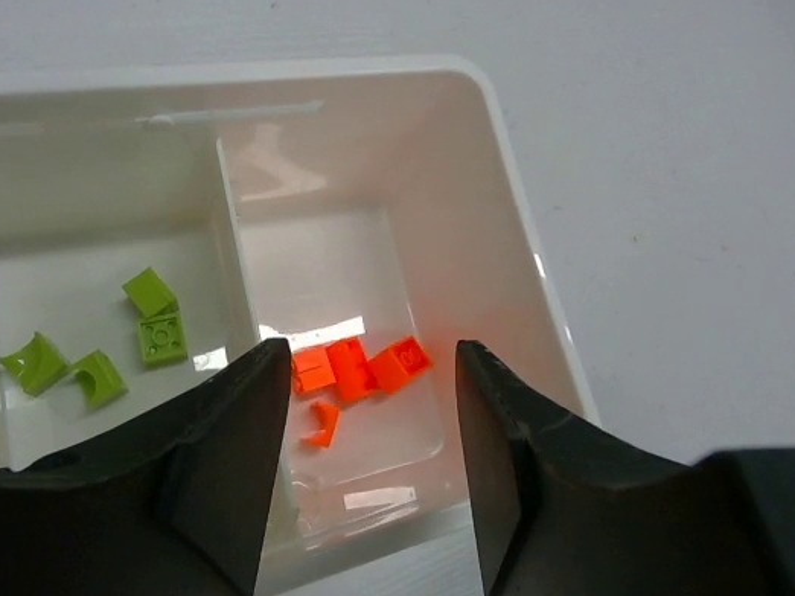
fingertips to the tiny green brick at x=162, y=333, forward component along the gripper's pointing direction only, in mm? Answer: 46 mm from the fingertips.
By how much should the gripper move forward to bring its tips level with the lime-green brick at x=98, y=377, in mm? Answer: Looks like 26 mm.
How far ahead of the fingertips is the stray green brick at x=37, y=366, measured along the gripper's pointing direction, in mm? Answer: About 29 mm.
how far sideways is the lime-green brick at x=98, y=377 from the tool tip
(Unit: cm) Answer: It comes to 10.2 cm to the left.
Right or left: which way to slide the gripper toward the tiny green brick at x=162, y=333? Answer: Left, judging by the image.
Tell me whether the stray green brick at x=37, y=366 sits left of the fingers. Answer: yes
